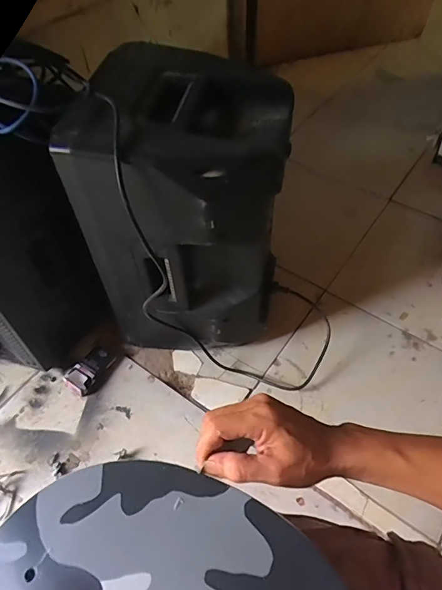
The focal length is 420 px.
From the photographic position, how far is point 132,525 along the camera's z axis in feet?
1.114

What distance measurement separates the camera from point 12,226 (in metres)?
0.664

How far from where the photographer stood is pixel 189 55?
665mm

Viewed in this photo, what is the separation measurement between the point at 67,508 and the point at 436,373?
2.493ft

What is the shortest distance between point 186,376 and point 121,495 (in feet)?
1.718

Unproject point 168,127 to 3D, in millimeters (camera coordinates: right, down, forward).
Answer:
(-70, -224, 559)

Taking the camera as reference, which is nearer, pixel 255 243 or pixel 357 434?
pixel 357 434

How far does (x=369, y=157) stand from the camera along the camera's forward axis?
128.8 centimetres

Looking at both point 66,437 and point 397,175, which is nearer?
point 66,437

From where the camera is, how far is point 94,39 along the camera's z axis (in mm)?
1100

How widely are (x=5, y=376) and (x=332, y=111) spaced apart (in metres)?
1.175

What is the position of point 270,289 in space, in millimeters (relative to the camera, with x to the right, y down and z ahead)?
(104, -11, 884)

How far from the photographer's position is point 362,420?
2.630ft

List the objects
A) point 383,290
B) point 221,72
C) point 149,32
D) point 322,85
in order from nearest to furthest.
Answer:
point 221,72, point 383,290, point 149,32, point 322,85

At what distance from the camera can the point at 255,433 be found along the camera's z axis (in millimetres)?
361

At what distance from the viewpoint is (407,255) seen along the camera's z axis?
1063mm

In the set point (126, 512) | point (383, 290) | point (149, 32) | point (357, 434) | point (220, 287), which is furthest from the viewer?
point (149, 32)

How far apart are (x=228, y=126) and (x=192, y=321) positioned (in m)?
0.350

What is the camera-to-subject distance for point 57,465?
0.772 meters

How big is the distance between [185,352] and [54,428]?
294mm

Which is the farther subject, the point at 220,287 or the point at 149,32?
the point at 149,32

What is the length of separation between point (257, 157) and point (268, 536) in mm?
422

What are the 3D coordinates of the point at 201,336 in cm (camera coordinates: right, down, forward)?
(-3.8, 8.3, 83.4)
